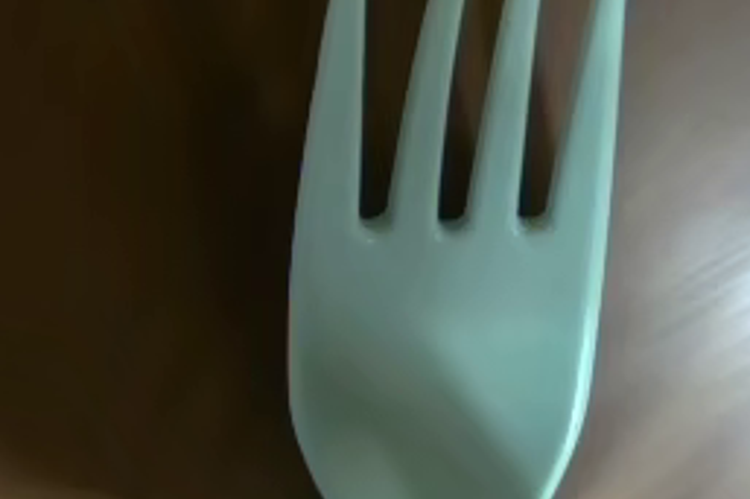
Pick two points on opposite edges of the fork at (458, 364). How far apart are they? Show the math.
Actual size ≈ 2.6 cm
Opposite edges: (290, 349), (592, 376)
Apparent size = √((592 − 290)² + (376 − 349)²) = 303 px
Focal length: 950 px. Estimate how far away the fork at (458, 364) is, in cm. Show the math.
Depth = focal length × actual size / apparent size = 950 × 2.6 / 303 = 8.2 cm
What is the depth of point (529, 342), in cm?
8.1
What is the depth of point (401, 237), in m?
0.077
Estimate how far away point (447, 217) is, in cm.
7.9
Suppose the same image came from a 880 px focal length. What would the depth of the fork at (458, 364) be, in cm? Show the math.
Depth = focal length × actual size / apparent size = 880 × 2.6 / 303 = 7.6 cm
